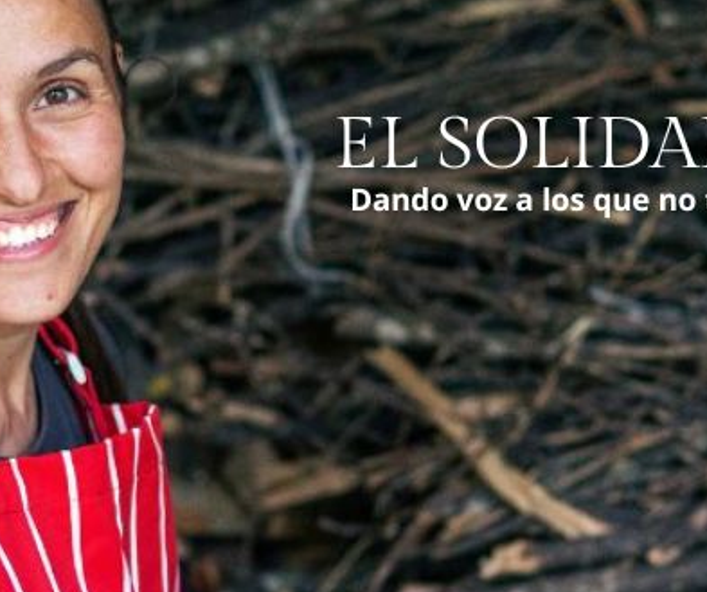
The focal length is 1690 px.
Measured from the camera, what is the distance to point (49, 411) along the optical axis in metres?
1.84

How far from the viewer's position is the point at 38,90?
1564 mm

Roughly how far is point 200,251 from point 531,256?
61cm

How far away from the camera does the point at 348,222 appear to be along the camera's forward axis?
10.1 ft

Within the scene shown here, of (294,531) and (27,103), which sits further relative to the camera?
(294,531)

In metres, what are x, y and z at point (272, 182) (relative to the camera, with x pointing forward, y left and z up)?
(3.01, 0.14, 0.20)

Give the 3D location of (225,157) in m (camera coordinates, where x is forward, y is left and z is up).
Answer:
(2.99, 0.23, 0.24)

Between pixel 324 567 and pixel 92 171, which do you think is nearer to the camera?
pixel 92 171

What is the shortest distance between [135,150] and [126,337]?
34 centimetres

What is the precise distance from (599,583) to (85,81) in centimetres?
155

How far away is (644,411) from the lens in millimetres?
3013

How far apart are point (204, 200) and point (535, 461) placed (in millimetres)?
759

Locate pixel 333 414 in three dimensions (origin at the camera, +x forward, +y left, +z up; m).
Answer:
(3.15, 0.04, -0.22)

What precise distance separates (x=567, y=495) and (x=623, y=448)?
13cm

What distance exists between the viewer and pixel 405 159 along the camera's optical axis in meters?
3.09

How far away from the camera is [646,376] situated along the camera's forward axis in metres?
3.15

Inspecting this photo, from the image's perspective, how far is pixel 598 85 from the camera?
319 cm

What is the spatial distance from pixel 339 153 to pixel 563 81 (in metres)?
0.43

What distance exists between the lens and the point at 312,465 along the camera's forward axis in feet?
10.3

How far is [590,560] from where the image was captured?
286 cm

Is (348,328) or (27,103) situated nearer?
(27,103)
